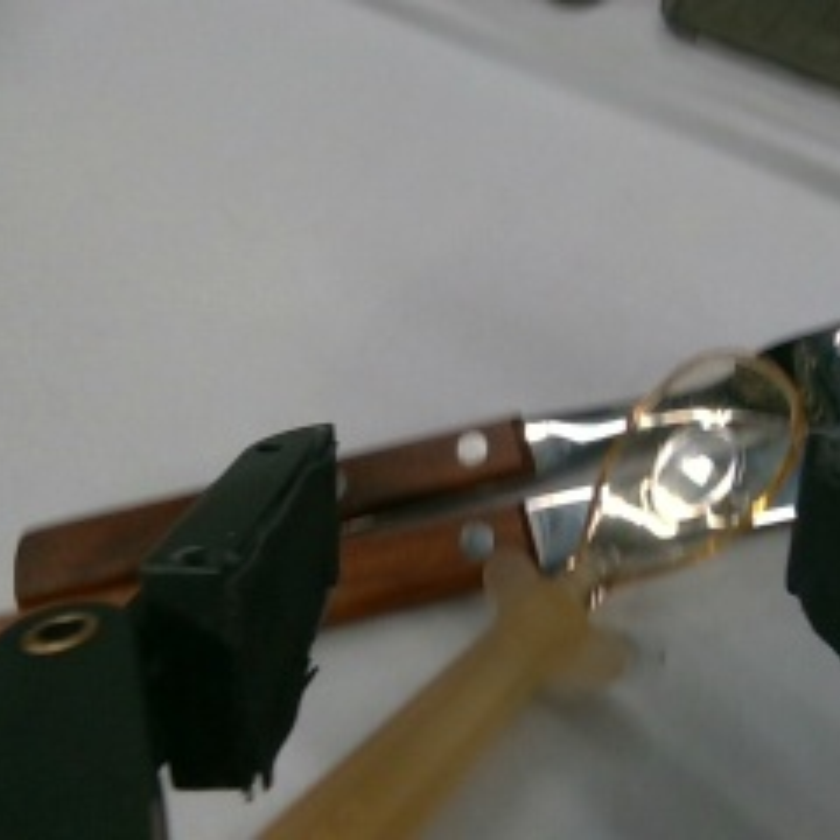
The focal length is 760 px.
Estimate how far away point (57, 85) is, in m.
0.23
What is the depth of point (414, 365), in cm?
16.1
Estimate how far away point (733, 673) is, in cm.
12.2
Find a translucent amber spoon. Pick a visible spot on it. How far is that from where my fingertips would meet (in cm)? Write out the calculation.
Where the fingertips would meet: at (549, 464), depth: about 11.2 cm
Translucent amber spoon: at (698, 463), depth: about 13.2 cm
Ahead = object depth - fingertip depth = 13.2 - 11.2 = 2.0 cm
Right of the fingertips: about 2.7 cm
Down from the fingertips: about 0.1 cm
Distance = sqrt(ahead^2 + right^2 + down^2) = sqrt(2.0^2 + 2.7^2 + 0.1^2) = 3.4 cm
